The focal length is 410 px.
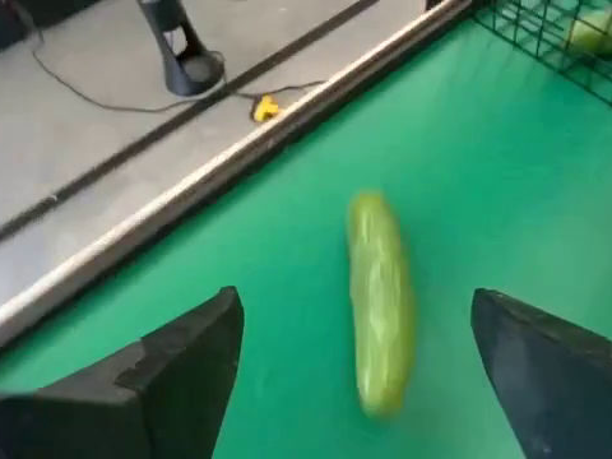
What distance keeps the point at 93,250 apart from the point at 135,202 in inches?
51.18

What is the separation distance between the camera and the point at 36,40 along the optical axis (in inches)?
88.98

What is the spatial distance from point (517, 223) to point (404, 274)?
0.12 m

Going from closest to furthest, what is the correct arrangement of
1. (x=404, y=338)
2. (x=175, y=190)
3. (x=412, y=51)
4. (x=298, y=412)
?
(x=404, y=338) < (x=298, y=412) < (x=175, y=190) < (x=412, y=51)

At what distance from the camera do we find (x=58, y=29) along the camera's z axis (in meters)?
2.28

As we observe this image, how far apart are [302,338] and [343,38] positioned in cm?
180.3

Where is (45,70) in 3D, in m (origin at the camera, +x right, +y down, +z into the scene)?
(-1.303, -0.794, 2.108)

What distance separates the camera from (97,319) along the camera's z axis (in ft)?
1.11

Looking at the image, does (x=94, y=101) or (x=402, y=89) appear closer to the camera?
(x=402, y=89)

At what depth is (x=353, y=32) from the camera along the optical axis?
185.4 centimetres

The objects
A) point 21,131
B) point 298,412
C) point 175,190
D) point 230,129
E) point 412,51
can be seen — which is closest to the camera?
point 298,412

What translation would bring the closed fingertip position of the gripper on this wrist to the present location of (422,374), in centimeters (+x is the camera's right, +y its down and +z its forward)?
(6.5, 7.8, 16.7)

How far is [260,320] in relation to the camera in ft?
1.03

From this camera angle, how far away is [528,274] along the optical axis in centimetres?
29.7

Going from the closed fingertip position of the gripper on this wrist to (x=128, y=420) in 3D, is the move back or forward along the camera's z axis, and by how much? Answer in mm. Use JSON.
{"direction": "back", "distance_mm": 53}

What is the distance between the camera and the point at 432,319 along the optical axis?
0.962 ft

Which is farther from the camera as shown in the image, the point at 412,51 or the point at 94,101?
the point at 94,101

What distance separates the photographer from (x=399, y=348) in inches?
9.72

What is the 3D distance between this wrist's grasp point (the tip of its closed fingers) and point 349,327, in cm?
20.0

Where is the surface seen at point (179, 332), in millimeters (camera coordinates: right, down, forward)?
(-24, 19, 79)

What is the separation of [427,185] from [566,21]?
0.835 ft

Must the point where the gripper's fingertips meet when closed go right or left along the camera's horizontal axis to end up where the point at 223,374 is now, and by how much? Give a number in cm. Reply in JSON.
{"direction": "left", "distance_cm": 3.2}

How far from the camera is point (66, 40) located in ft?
7.25

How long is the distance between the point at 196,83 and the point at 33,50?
44.15 inches

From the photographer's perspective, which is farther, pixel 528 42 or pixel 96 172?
pixel 96 172

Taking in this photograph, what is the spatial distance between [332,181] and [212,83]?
1.60 meters

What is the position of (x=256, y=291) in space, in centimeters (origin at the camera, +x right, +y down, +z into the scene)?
(-3.8, 4.9, 32.8)
